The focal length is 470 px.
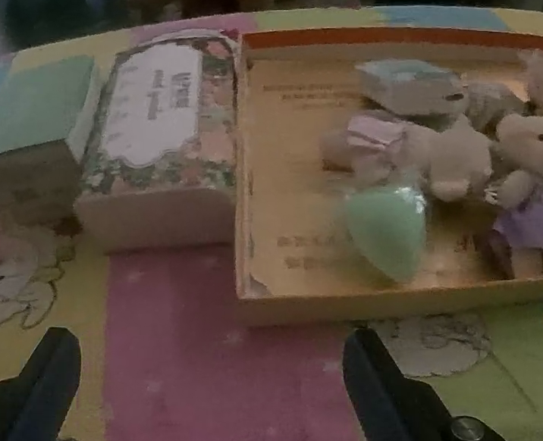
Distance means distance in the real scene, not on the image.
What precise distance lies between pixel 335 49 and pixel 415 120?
0.366 ft

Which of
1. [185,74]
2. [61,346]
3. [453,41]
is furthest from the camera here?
[453,41]

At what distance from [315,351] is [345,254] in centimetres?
5.8

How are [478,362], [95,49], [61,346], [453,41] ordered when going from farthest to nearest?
1. [95,49]
2. [453,41]
3. [478,362]
4. [61,346]

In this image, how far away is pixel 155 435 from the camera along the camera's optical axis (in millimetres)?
205

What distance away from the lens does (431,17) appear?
1.375 feet

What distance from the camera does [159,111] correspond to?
252 millimetres

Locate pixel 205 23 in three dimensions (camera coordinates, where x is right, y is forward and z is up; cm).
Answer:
(-6.1, 41.9, 18.9)

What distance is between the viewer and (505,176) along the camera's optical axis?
0.793 feet

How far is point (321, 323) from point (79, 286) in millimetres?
140

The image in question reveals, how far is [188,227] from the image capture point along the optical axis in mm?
249

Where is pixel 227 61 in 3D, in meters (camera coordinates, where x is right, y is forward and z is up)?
(-0.027, 0.294, 0.104)

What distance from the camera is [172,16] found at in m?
0.918

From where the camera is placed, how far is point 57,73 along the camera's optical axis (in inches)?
10.78

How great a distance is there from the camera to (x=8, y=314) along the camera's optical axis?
243 millimetres

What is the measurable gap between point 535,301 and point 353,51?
233 mm

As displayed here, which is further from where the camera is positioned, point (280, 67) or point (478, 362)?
point (280, 67)

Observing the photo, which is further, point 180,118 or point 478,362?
point 180,118

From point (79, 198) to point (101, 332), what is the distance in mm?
74

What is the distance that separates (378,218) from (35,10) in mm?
938

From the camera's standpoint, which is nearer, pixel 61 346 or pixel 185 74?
pixel 61 346

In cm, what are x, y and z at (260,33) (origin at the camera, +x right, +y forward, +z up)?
(-0.6, 34.2, 14.4)

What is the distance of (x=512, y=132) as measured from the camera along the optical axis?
0.805 ft
